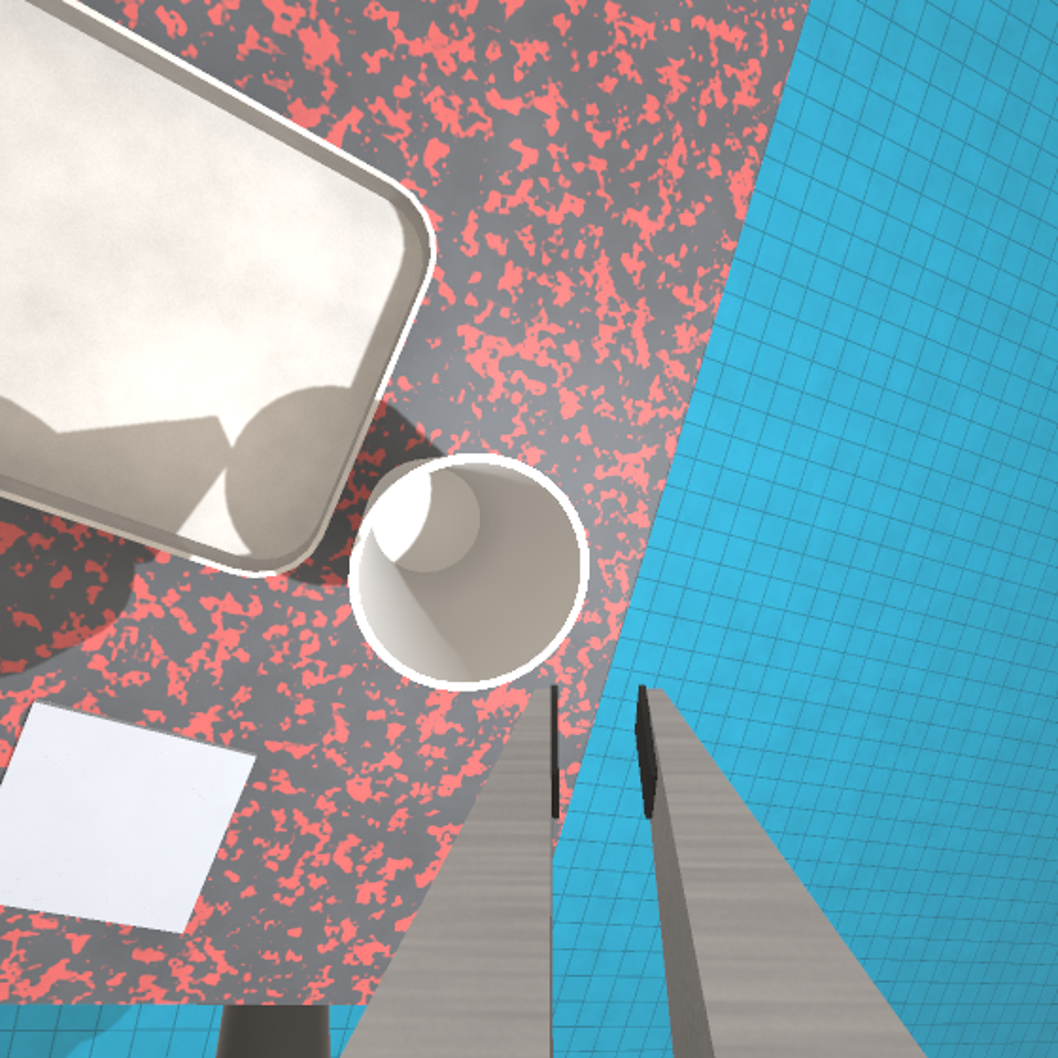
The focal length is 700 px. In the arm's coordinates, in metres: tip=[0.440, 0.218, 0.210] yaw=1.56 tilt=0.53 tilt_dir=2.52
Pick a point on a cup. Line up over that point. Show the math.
Cup: at (467, 569)
Where the gripper would land: (427, 515)
Gap right in the image ≈ 0.015 m
Gap up in the image ≈ -0.025 m
Image right, in the arm's axes = (cos(yaw), sin(yaw)) = (cos(1.56), sin(1.56)) = (0.011, 1.000)
Image up, in the arm's axes = (-sin(yaw), cos(yaw)) = (-1.000, 0.011)
Move = gap right * image right + gap up * image up = 0.015 * (0.011, 1.000) + (-0.025) * (-1.000, 0.011) = (0.025, 0.015) m
Target = tip + move = (0.440, 0.218) + (0.025, 0.015) = (0.465, 0.233) m
Length of the move = sqrt(0.025^2 + 0.015^2) = 0.029 m
Already lined up (within 0.02 m)? 0.029 >= 0.02, so no
